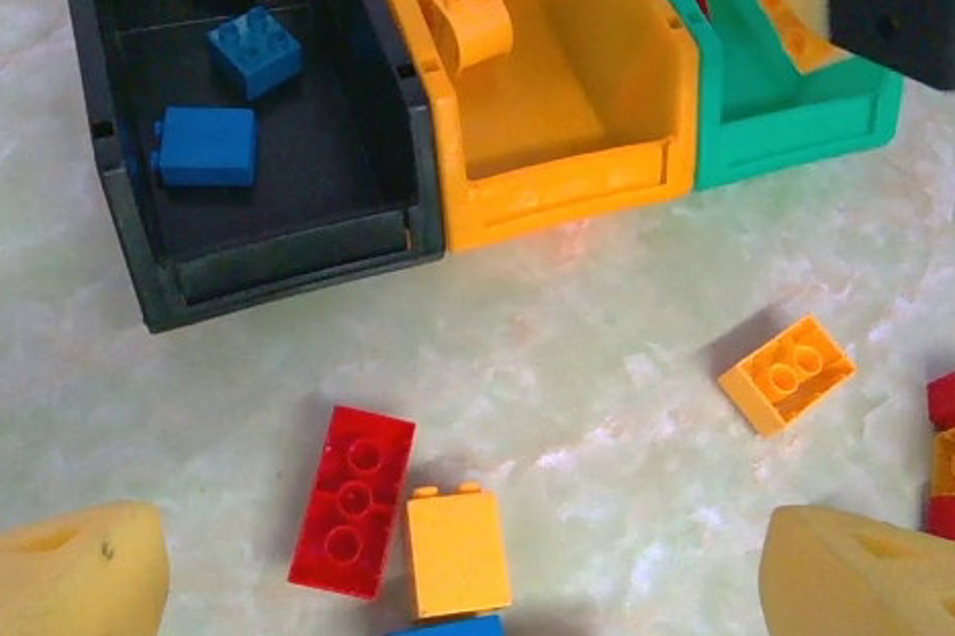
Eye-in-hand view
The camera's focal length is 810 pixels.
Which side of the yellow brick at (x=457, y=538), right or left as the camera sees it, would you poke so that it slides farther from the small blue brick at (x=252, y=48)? left
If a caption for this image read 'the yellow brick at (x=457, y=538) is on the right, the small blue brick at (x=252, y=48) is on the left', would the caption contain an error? no
